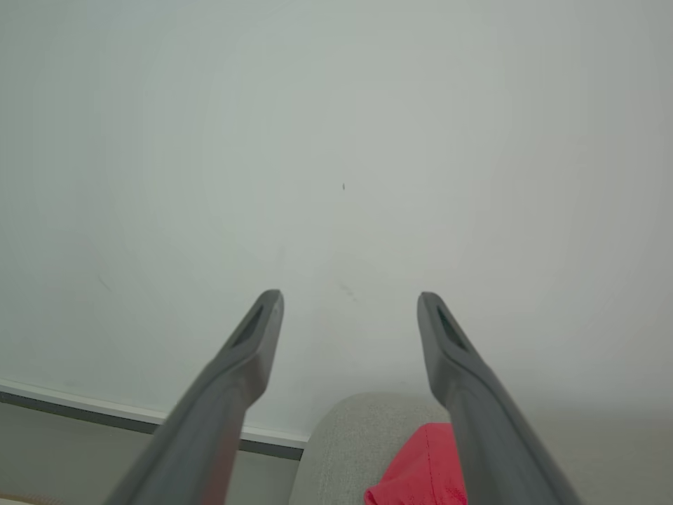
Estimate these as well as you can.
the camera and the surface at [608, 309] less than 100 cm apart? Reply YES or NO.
YES

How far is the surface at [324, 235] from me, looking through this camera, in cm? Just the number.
51.8

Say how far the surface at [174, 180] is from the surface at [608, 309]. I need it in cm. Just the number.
67.0

